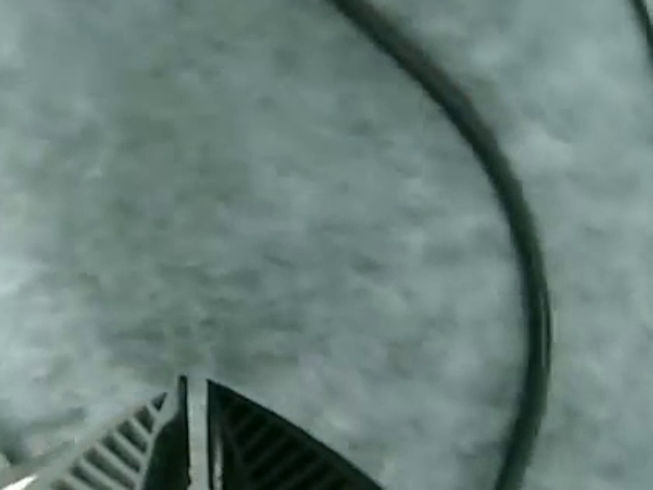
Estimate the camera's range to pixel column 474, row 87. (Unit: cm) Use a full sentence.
Seen from the camera, pixel column 474, row 87 lies at a depth of 10.3 cm.
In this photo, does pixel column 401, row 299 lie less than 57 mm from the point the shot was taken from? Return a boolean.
False
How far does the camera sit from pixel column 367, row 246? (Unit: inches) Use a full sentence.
From where the picture was taken, pixel column 367, row 246 is about 4.3 in away.
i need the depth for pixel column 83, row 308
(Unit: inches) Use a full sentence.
Looking through the camera, pixel column 83, row 308 is about 4.3 in away.
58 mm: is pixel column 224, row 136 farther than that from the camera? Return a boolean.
True
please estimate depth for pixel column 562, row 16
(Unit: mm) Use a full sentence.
From the viewpoint of this photo, pixel column 562, row 16 is 101 mm away.
